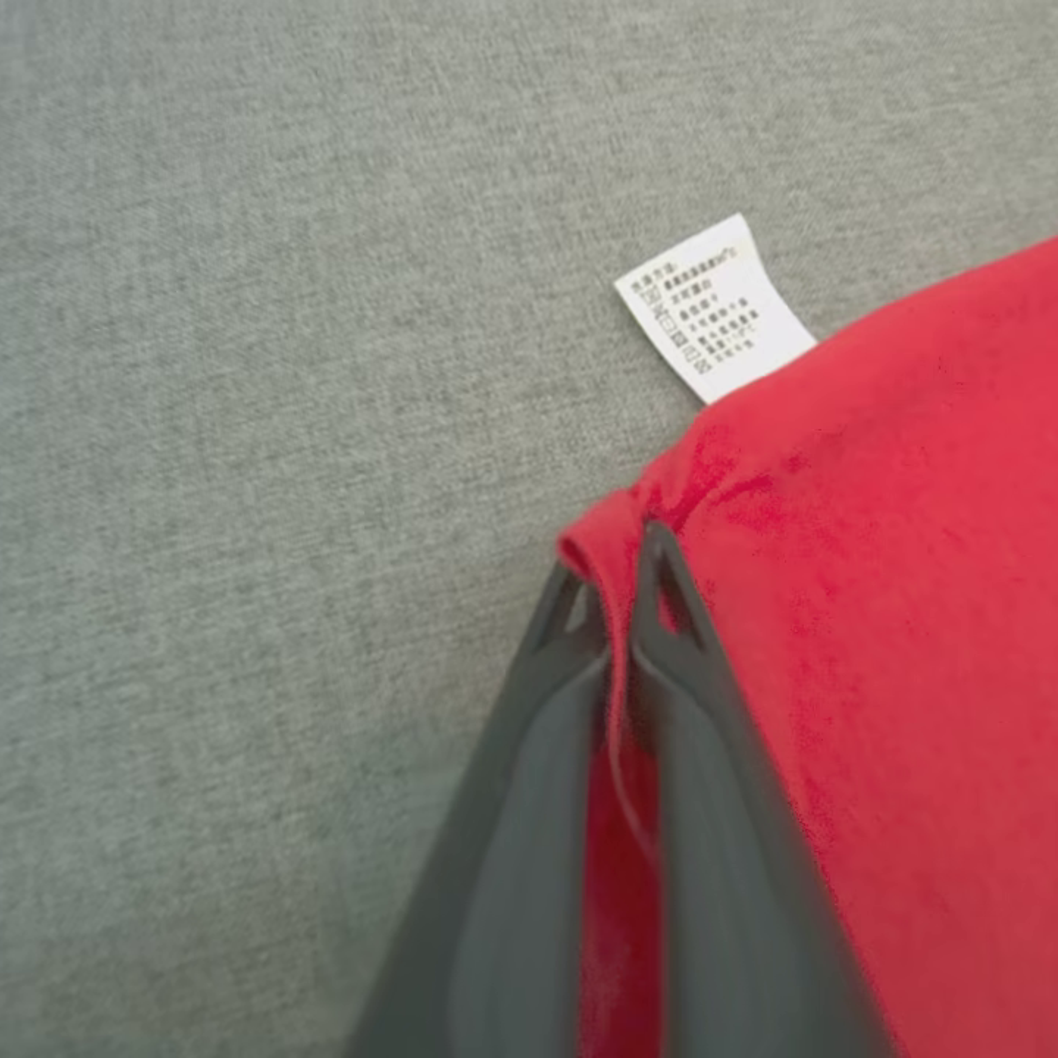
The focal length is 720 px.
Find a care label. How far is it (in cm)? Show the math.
Pixel: (713, 304)
Endpoints: (674, 246), (754, 380)
Apparent size = √((754 − 674)² + (380 − 246)²) = 156 px
Real size ≈ 2.9 cm
Distance = focal length × real size ÷ apparent size = 720 × 2.9 ÷ 156 = 13.4 cm
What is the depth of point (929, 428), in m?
0.128
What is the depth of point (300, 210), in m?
0.128
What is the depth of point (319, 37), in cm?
14.1
